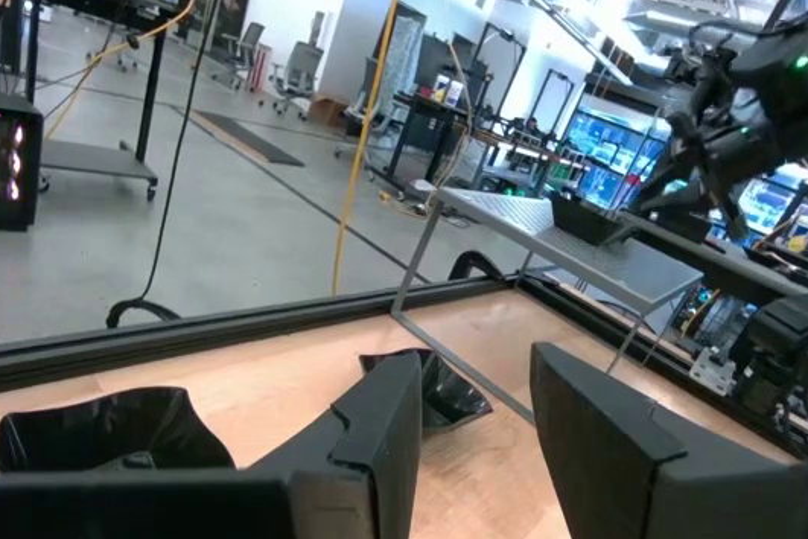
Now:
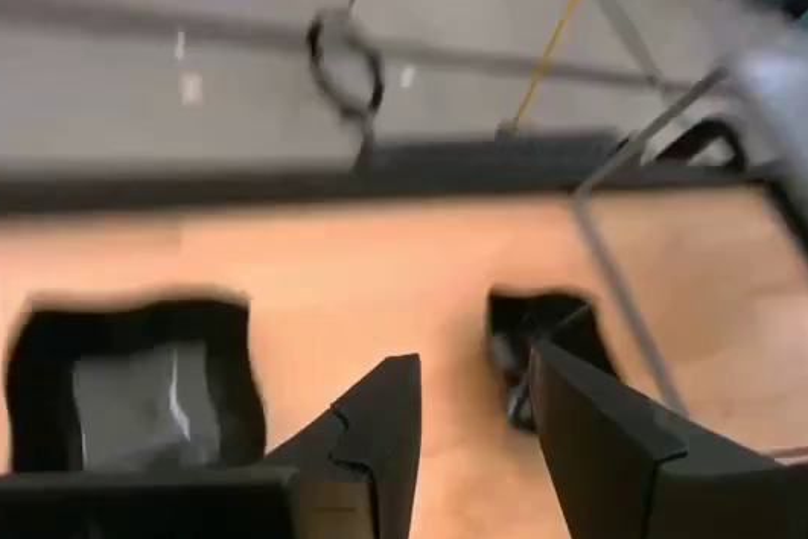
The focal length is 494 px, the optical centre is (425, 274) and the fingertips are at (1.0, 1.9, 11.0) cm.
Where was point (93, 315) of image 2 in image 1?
[52, 411]
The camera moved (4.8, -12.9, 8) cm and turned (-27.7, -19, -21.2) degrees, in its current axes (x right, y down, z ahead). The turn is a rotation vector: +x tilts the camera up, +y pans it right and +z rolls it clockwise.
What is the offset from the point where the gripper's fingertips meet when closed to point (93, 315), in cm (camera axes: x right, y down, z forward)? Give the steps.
Match in image 1: (52, 411)
Lens distortion: small
With the camera's turn undone = (52, 411) rotated by (27.7, 19, 21.2) degrees = (275, 69)
Shift in y = 69 - 315 = -246 px
Pixels from centre = 69 - 274 = -205 px
Depth = (focal length * move down - pixels from centre * move ahead) / shift = (494 * (-12.9) - (-205) * 8) / (-246) = (-6372.6 - (-1640)) / (-246) = -4732.6 / (-246) = 19.2 cm
Right of the camera ~ -13.1 cm
Down from the camera ~ 1.6 cm
Offset = (right, down, depth) - fingertips = (-13.1, 1.6, 19.2) - (1.0, 1.9, 11.0) = (-14.1, -0.3, 8.2) cm
Between the fingers? no
